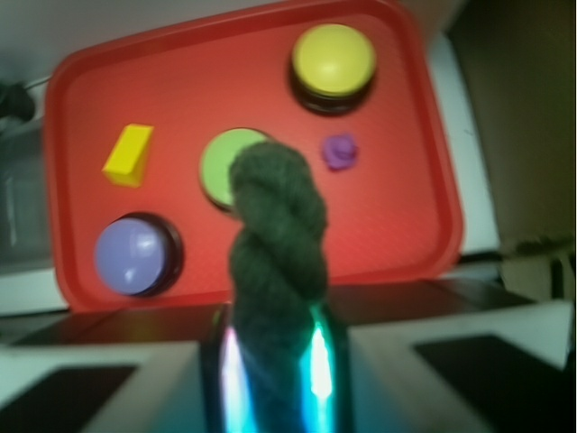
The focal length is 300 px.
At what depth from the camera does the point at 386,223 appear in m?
0.285

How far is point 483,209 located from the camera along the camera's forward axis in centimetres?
28.6

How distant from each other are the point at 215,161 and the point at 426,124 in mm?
204

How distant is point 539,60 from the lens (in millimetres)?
198

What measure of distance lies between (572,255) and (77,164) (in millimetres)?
517

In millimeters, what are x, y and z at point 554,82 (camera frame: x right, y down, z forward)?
(205, -101, 190)

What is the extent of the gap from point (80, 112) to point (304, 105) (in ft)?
0.807

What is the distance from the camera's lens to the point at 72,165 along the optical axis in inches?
12.32

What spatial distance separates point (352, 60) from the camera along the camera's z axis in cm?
25.9

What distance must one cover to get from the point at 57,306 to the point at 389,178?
375 mm

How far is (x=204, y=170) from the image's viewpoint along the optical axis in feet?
0.874

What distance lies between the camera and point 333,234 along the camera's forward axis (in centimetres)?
28.8

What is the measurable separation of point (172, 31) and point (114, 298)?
11.24 inches

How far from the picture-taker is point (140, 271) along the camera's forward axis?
266 mm

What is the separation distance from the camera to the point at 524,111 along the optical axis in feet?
0.741

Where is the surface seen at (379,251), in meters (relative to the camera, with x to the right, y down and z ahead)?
(0.101, 0.029, 0.284)

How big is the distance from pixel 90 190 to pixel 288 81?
0.780ft

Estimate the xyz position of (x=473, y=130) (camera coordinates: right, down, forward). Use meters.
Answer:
(0.204, -0.092, 0.291)
